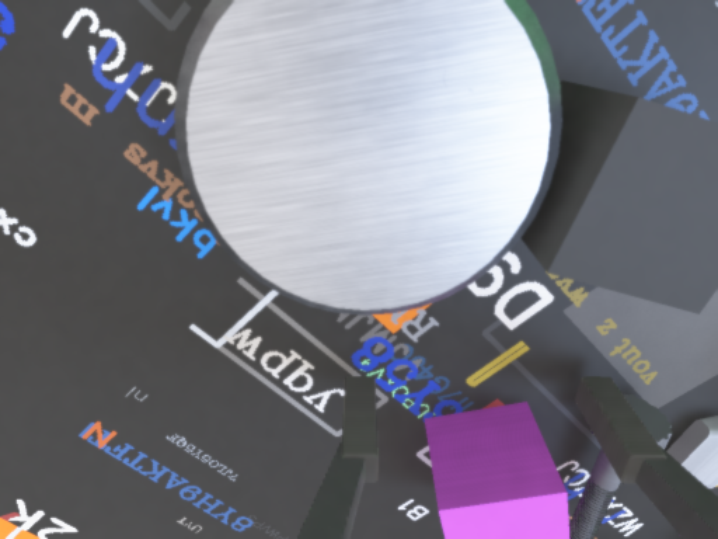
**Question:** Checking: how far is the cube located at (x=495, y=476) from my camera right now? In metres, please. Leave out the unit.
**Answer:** 0.151

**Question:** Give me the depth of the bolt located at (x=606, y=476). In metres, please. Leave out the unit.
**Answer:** 0.170

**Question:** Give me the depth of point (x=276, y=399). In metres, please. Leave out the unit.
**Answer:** 0.176

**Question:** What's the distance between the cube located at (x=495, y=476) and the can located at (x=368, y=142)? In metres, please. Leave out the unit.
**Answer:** 0.115

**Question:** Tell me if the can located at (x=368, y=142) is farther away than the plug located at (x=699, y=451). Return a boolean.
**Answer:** False

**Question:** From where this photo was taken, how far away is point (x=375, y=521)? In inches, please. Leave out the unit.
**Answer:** 8.2

